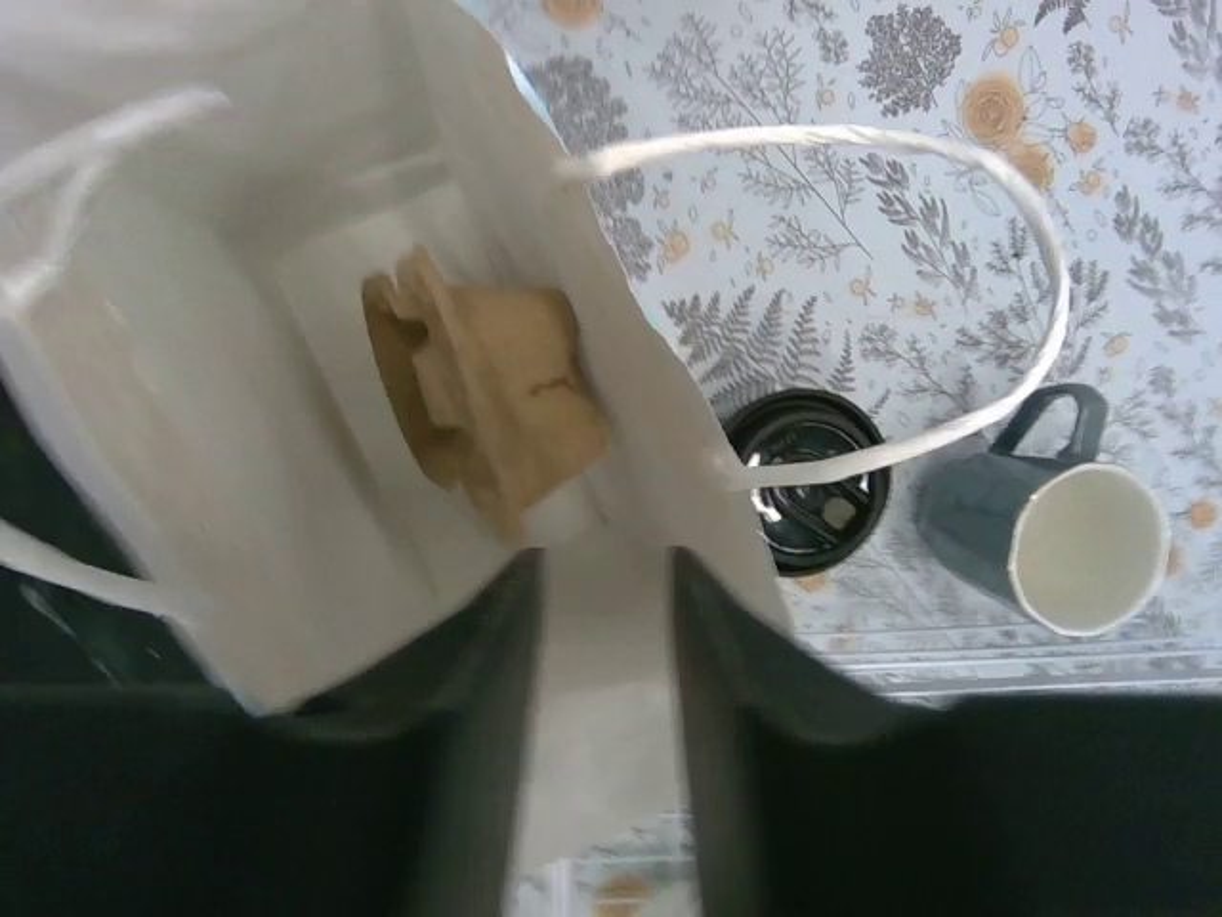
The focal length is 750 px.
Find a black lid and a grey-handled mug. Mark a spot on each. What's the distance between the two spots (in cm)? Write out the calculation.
Black lid: at (821, 524), depth ≈ 34.1 cm
Grey-handled mug: at (1062, 535), depth ≈ 37.4 cm
Gap across the image ≈ 13.2 cm
Depth gap = 37.4 − 34.1 = 3.3 cm
Total distance = √(gap across the image² + depth gap²) = √(13.2² + 3.3²) = 13.6 cm
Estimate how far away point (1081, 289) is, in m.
0.453
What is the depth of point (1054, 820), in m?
0.030
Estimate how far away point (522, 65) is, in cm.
40.2
